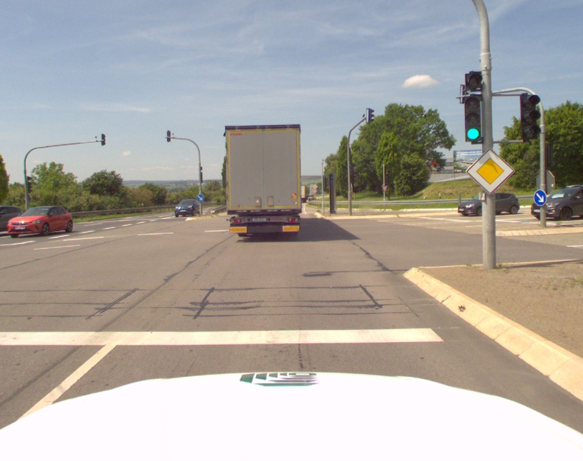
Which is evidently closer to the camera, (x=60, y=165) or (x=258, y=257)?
(x=258, y=257)

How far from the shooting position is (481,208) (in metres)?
30.3

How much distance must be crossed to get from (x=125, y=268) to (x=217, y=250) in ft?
12.2

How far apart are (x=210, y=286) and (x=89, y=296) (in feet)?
6.53

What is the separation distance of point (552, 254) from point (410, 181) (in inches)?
1846

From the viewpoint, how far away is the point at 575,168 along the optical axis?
50979 mm

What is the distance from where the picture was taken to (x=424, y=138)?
212 feet

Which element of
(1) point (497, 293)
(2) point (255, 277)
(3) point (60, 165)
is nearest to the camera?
(1) point (497, 293)

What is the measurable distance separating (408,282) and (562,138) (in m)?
49.9

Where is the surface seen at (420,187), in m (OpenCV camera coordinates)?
(15.65, -5.35, 58.14)

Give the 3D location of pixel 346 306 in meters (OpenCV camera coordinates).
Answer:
(0.76, 1.04, 6.75)

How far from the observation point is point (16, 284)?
8678mm

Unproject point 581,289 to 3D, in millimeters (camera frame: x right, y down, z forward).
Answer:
(4014, 798, 6797)

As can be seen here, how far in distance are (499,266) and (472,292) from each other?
253 centimetres

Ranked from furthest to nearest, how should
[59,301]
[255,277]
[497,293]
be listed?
[255,277] > [59,301] > [497,293]

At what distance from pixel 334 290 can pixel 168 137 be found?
98.6ft

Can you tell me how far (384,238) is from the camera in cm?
1744

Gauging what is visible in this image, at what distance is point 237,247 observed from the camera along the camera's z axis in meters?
15.0

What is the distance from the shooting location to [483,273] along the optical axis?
8321mm

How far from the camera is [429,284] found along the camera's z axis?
771 cm

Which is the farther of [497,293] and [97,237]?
[97,237]

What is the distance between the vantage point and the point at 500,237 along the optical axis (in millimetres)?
17091

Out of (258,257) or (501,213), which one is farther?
(501,213)
